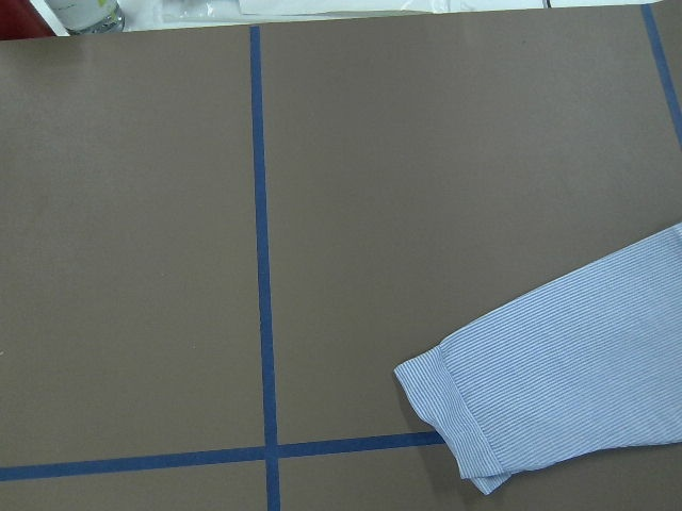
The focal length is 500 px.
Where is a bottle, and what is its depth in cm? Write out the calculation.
Pixel: (93, 20)
Endpoints: (58, 17), (124, 17)
Size in the image = 124 - 58 = 66 px
Real size ≈ 7.3 cm
Distance = focal length · real size / size in the image = 500 · 7.3 / 66 = 55.3 cm
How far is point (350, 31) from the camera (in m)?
0.497
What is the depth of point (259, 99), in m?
0.477
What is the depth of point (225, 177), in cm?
45.6
